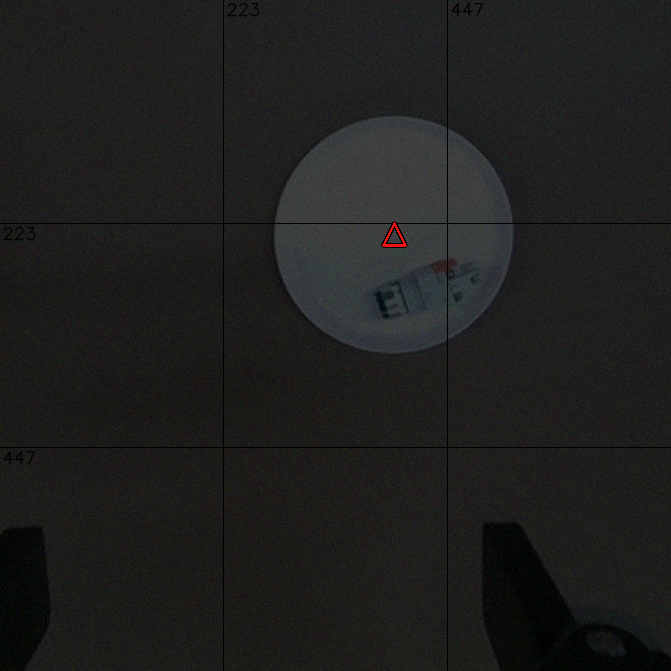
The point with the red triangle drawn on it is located 434 millimetres from the end effector's fingertips.
